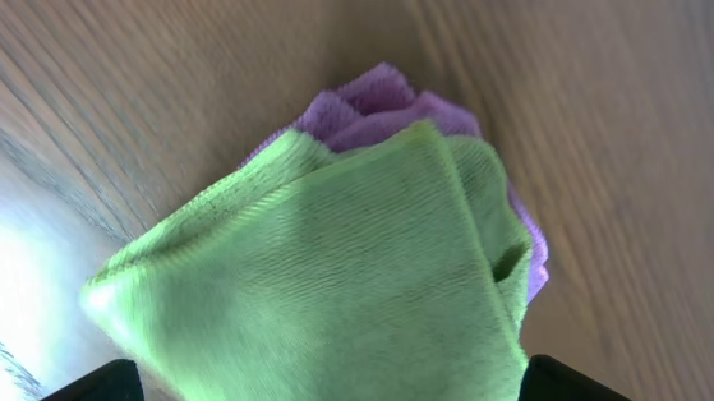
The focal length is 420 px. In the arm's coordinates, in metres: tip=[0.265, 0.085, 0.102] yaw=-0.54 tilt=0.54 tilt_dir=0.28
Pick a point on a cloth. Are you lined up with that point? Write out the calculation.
Cloth: at (311, 299)
Spot straight below the gripper: (255, 308)
Error right in the picture ≈ 0.020 m
Error up in the picture ≈ 0.003 m
Picture right, in the arm's axes = (cos(yaw), sin(yaw)) = (cos(-0.54), sin(-0.54)) = (0.858, -0.514)
Picture up, in the arm's axes = (-sin(yaw), cos(yaw)) = (0.514, 0.858)
Move = error right × picture right + error up × picture up = 0.020 × (0.858, -0.514) + 0.003 × (0.514, 0.858) = (0.019, -0.008) m
Goal = tip + move = (0.265, 0.085) + (0.019, -0.008) = (0.284, 0.077) m
Length of the move = √(0.019² + (-0.008)²) = 0.021 m
Lined up (within 0.02 m)? 0.021 ≥ 0.02, so no
